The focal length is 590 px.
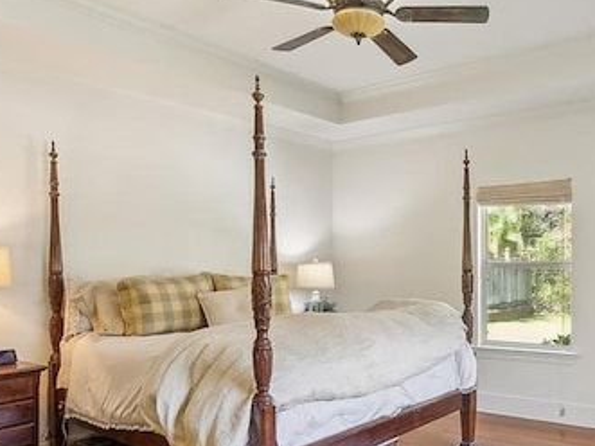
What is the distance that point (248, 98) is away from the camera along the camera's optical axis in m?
4.89

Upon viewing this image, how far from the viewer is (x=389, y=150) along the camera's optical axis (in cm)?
598

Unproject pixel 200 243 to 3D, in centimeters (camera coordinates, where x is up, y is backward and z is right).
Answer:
(-19, -528, -80)

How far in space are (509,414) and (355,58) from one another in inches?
129

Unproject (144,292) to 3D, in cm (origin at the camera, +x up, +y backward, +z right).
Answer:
(-48, -423, -100)

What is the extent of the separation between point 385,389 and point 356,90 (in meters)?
3.04

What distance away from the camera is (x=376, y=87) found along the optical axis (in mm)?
5230

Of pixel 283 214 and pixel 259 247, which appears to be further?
pixel 283 214

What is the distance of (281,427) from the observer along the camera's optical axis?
2.70 metres

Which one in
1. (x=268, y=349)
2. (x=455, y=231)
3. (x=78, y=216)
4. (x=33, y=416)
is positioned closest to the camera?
(x=268, y=349)

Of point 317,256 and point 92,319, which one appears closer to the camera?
point 92,319

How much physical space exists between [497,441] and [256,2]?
3.45 meters

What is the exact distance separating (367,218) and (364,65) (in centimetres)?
187

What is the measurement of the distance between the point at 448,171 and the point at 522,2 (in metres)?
2.19

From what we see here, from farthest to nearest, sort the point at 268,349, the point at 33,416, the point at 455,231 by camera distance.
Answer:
the point at 455,231 → the point at 33,416 → the point at 268,349

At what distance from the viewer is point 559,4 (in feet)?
11.3

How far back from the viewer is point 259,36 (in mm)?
4277

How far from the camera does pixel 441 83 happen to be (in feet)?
15.9

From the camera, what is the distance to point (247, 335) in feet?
10.6

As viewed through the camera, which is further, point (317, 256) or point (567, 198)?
point (317, 256)

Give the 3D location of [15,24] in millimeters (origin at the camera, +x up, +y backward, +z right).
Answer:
(1079, -3635, -1504)

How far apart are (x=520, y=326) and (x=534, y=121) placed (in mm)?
1819

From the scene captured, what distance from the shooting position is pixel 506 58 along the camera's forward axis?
4.37 metres
